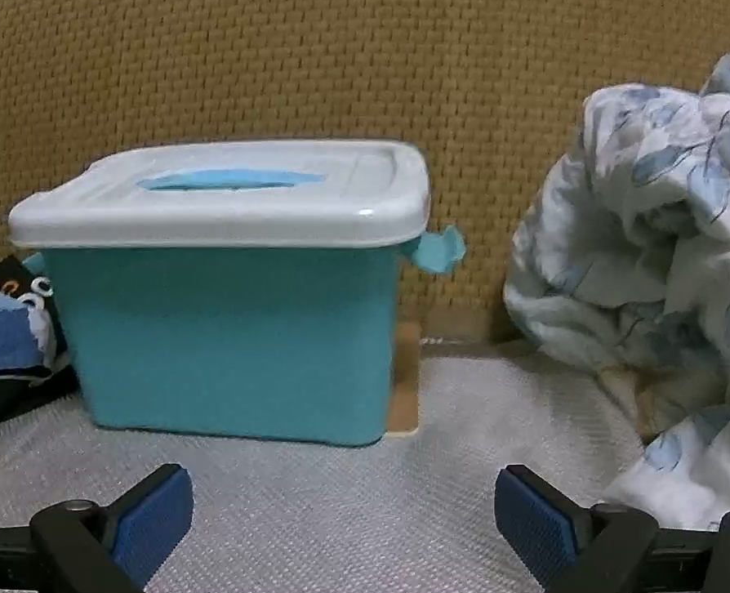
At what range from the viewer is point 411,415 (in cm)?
41.4

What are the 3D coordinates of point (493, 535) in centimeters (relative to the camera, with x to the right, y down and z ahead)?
(6.6, 12.0, 28.8)

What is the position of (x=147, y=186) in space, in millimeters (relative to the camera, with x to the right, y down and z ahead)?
(-146, -76, 388)

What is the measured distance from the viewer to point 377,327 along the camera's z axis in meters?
0.352

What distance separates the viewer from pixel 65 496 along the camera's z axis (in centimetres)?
32.1

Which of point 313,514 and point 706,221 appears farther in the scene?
point 313,514

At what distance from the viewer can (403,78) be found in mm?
545

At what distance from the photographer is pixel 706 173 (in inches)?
11.17

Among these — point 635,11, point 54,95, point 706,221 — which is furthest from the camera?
point 54,95

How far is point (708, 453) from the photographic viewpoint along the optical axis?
0.908 feet

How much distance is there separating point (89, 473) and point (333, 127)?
37.3 centimetres

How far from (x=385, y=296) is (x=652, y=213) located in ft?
0.559

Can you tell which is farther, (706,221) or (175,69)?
(175,69)

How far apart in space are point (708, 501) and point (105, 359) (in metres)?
0.364

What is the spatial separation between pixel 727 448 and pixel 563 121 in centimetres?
36.8

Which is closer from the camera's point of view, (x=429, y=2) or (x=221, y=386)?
(x=221, y=386)

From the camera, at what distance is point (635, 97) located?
0.380m

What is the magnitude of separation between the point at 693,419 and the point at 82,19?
64.8 cm

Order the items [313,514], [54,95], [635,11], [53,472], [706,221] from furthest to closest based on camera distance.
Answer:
[54,95] > [635,11] > [53,472] > [313,514] > [706,221]

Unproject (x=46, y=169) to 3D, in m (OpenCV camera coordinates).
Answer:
(-0.339, -0.141, 0.581)

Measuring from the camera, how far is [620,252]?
41.1 centimetres

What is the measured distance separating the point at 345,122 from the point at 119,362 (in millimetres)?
309

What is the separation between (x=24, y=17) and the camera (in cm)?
54.3
